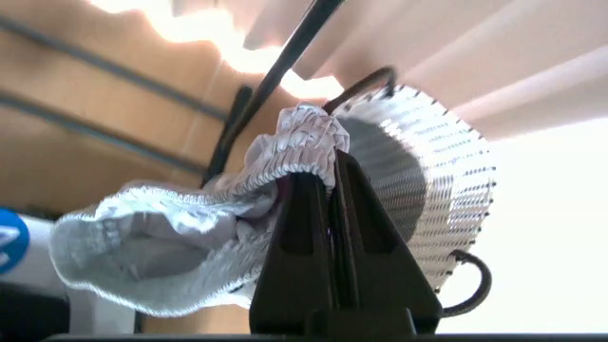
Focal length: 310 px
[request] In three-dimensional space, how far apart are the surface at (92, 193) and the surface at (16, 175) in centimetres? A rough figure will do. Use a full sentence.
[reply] The straight-line distance between the surface at (92, 193) and the surface at (16, 175) is 13 cm.
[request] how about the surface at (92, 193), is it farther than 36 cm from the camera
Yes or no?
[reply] Yes.
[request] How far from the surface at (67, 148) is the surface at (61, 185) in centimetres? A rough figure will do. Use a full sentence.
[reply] Between the surface at (61, 185) and the surface at (67, 148), the distance is 8 cm.
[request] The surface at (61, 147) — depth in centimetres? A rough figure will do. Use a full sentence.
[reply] The camera is separated from the surface at (61, 147) by 64 cm.
